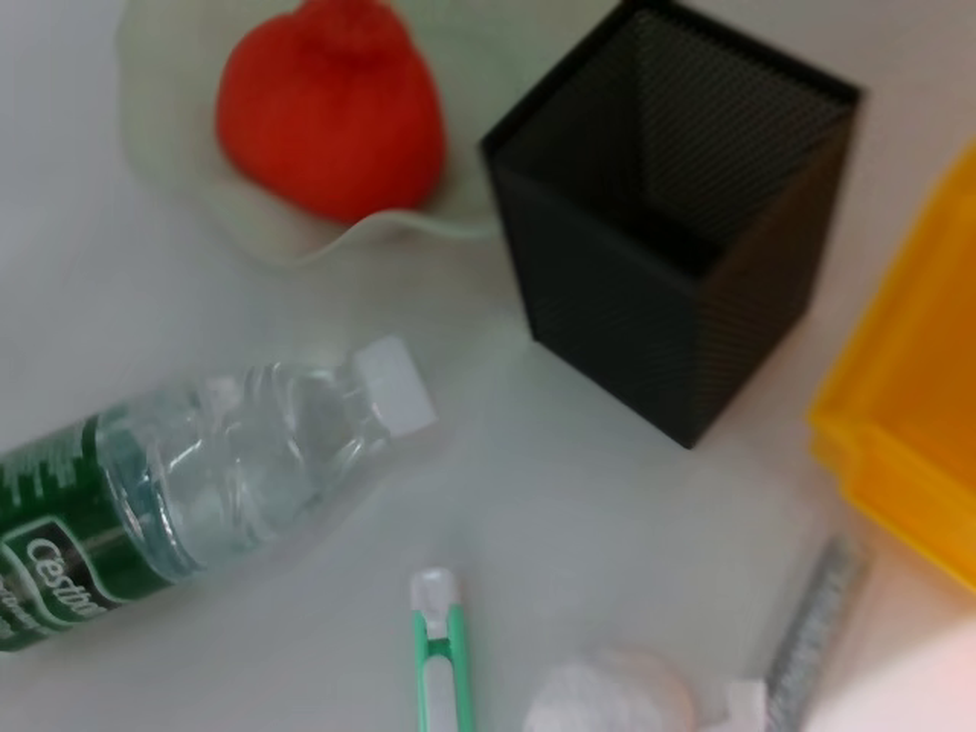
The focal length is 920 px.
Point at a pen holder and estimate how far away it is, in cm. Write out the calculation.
Location: (665, 171)
Edges: (553, 350), (772, 48)
Size in pixels = sqrt((772 - 553)^2 + (350 - 48)^2) = 373 px
True size ≈ 12.1 cm
Distance from the camera = focal length * true size / size in pixels = 920 * 12.1 / 373 = 29.8 cm
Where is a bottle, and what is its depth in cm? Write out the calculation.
Location: (144, 496)
Edges: (159, 390), (230, 560)
Size in pixels = sqrt((230 - 159)^2 + (560 - 390)^2) = 184 px
True size ≈ 5.9 cm
Distance from the camera = focal length * true size / size in pixels = 920 * 5.9 / 184 = 29.5 cm
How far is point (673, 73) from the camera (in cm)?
28.0
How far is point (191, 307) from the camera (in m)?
0.37
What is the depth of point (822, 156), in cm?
23.6
